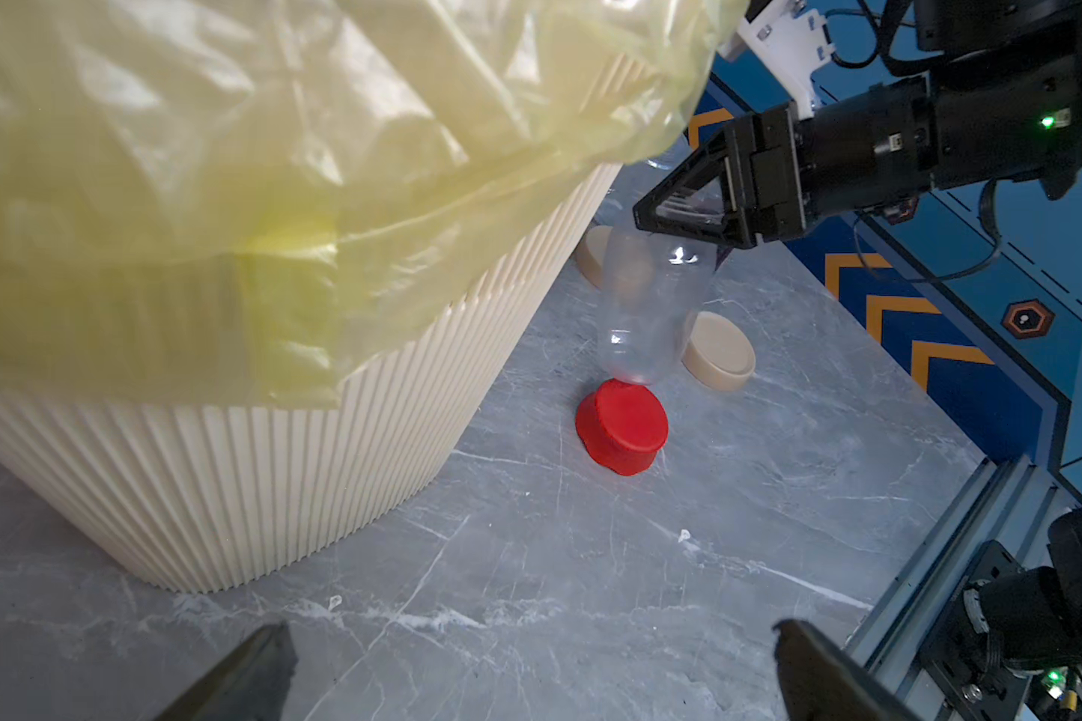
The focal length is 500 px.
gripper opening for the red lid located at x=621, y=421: 67 mm
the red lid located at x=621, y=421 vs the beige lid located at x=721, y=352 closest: the red lid
